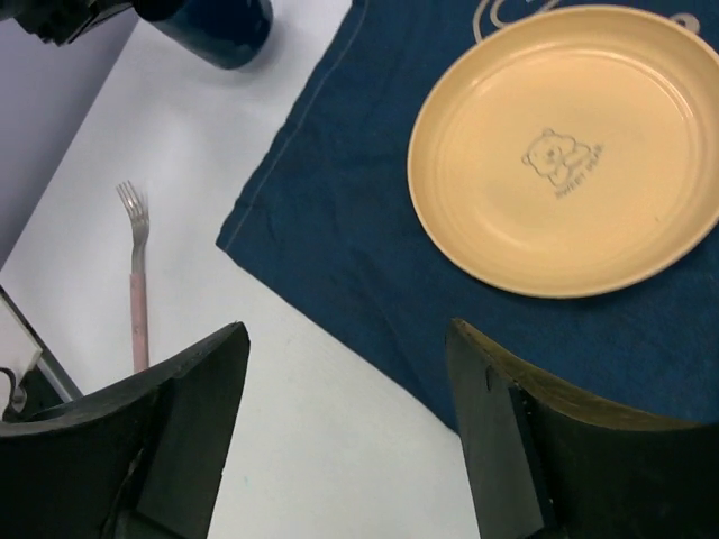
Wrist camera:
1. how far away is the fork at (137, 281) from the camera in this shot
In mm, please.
457 millimeters.
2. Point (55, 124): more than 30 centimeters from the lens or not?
Yep.
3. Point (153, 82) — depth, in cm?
51.8 centimeters.
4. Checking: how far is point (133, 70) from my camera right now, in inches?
21.3 inches.
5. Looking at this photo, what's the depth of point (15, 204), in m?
0.579 meters.
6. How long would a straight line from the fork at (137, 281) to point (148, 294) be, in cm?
2.0 centimeters.
